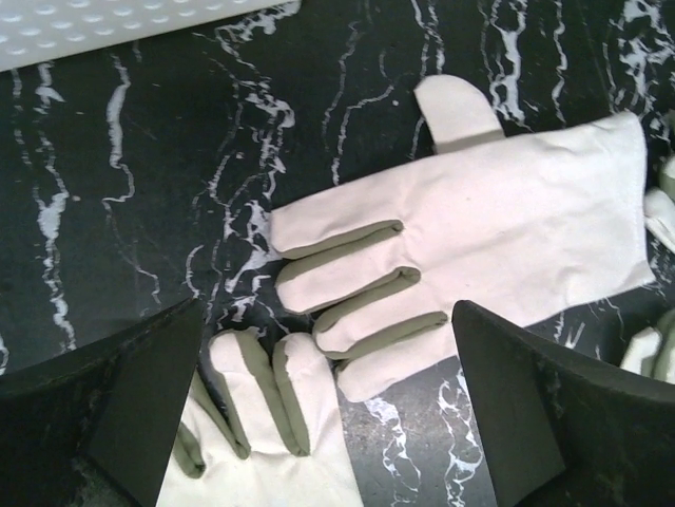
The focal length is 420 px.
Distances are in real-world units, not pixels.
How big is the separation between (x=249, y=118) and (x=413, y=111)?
0.106 metres

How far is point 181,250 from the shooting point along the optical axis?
25.4 cm

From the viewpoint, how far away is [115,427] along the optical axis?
0.091 meters

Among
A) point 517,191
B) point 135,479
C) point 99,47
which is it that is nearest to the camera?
point 135,479

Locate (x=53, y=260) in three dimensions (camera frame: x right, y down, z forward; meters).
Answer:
(-0.164, 0.002, 0.243)

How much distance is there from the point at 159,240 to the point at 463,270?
0.195 metres

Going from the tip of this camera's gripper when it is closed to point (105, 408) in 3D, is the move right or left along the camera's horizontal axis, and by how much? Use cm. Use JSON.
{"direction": "left", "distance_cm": 4.7}

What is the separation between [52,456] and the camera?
0.232 ft

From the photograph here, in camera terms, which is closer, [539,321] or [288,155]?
[288,155]

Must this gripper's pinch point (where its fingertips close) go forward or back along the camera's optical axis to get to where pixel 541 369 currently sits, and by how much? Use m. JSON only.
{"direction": "back", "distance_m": 0.061}

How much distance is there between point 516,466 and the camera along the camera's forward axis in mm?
100

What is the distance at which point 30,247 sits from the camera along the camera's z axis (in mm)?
240

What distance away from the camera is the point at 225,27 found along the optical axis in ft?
0.811

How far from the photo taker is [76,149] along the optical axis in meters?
0.240

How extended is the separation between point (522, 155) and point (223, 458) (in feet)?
0.875

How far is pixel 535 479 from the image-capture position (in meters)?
0.091

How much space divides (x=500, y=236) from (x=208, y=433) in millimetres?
225

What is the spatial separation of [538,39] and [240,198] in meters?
0.228

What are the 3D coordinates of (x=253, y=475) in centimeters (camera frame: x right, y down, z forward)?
(-4.8, 13.9, 26.2)

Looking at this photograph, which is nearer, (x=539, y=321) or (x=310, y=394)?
(x=310, y=394)

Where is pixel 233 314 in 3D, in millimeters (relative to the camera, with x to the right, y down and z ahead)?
(-61, 36, 262)

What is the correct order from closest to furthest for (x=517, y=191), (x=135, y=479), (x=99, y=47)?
(x=135, y=479) → (x=99, y=47) → (x=517, y=191)

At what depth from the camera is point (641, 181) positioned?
10.88 inches

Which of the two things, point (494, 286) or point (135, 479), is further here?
point (494, 286)

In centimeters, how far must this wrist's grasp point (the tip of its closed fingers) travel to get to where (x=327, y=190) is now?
12.6

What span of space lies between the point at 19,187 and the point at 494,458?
0.900 feet

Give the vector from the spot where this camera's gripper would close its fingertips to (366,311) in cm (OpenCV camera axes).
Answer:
(2.4, 1.5, 11.3)
